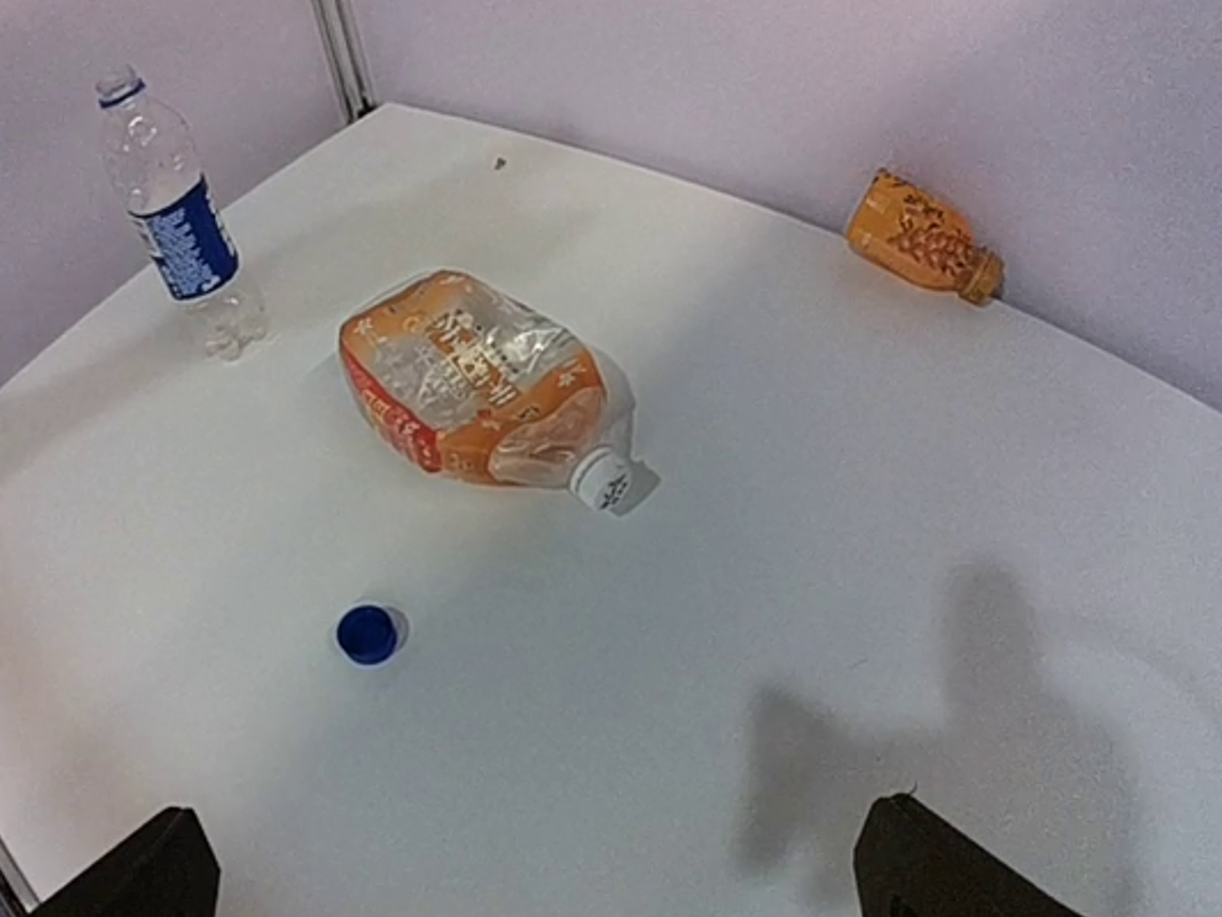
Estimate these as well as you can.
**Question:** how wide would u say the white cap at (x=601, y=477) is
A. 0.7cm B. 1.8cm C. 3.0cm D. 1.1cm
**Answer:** C

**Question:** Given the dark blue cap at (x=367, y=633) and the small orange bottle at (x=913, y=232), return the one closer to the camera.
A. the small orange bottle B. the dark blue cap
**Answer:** B

